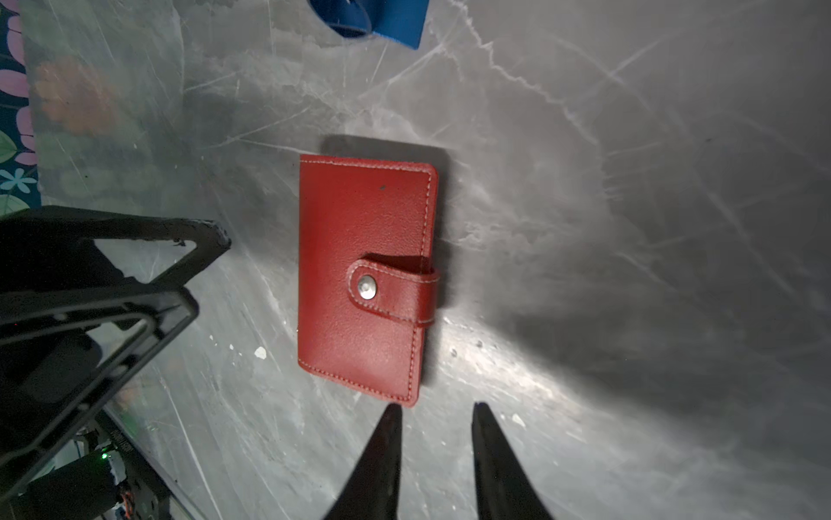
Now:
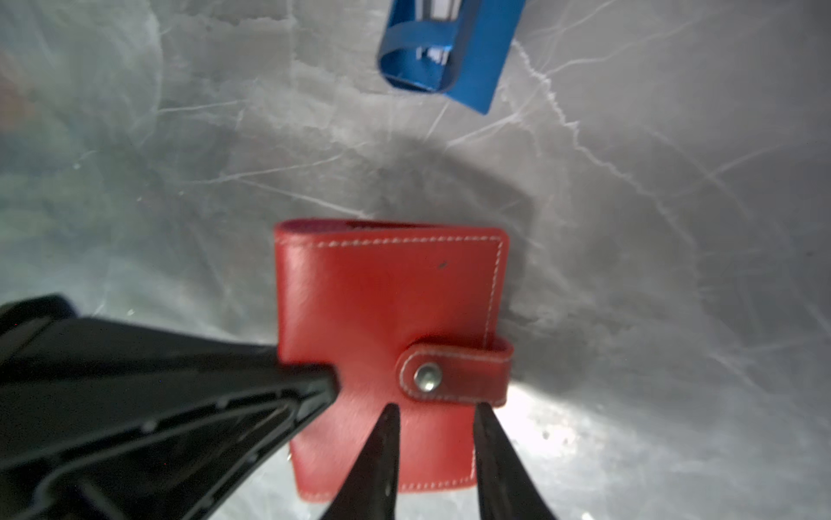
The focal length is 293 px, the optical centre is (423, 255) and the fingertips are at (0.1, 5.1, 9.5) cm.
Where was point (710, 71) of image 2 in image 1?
out of view
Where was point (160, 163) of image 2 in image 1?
[187, 134]
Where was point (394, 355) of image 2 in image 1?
[347, 265]
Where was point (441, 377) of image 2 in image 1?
[376, 289]
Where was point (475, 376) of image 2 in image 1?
[402, 292]
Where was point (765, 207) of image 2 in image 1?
[662, 100]
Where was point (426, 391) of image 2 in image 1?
[366, 299]
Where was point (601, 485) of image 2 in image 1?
[528, 387]
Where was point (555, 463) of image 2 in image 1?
[488, 369]
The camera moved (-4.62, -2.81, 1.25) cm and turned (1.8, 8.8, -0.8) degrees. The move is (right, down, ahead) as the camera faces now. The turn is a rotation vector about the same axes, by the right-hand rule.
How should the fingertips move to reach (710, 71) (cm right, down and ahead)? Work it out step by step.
Match in image 1: out of view, so can't triangulate
Estimated depth ≈ 9.3 cm
Right of the camera ≈ 9.2 cm
Down from the camera ≈ -5.5 cm
Offset = (right, down, depth) - fingertips = (9.2, -5.5, 9.3) - (0.1, 5.1, 9.5) = (9.1, -10.6, -0.2) cm
Between the fingers? no
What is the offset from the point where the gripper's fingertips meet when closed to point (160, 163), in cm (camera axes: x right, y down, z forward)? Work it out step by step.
Match in image 1: (187, 134)
Lens distortion: small
Corrected for the turn = (187, 134) rotated by (-1.8, -8.8, 0.8) degrees = (108, 123)
Shift in x = 108 - 160 = -52 px
Pixels from centre = 108 - 423 = -315 px
Depth = (focal length * move right - pixels from centre * move ahead) / shift = (293 * (-4.62) - (-315) * 1.25) / (-52) = (-1353.66 - (-393.75)) / (-52) = -959.91 / (-52) = 18.5 cm
Right of the camera ≈ -16.8 cm
Down from the camera ≈ -5.4 cm
Offset = (right, down, depth) - fingertips = (-16.8, -5.4, 18.5) - (0.1, 5.1, 9.5) = (-16.9, -10.5, 9.0) cm
Between the fingers? no
